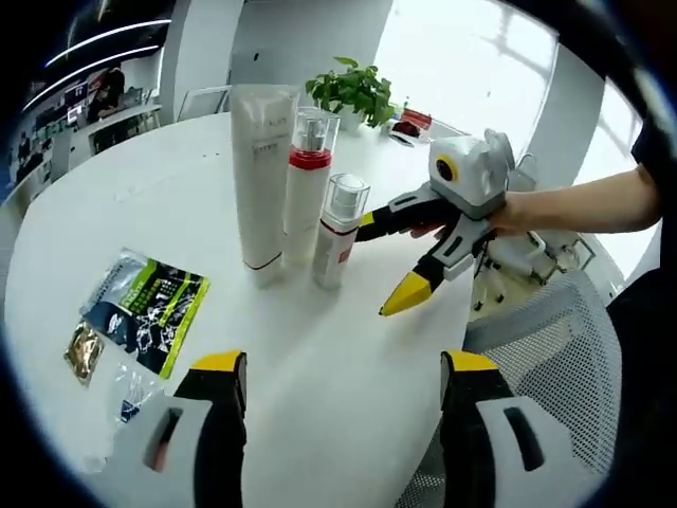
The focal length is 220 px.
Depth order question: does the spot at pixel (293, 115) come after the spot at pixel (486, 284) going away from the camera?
No

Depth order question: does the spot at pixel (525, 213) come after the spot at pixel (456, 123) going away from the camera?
No

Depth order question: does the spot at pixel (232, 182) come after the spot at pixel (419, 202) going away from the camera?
Yes

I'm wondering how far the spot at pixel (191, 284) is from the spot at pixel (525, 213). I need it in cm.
Approx. 38.1 centimeters

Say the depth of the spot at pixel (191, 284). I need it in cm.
Approx. 19.9 centimeters

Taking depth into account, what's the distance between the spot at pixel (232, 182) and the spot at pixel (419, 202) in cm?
Approx. 32.4 centimeters

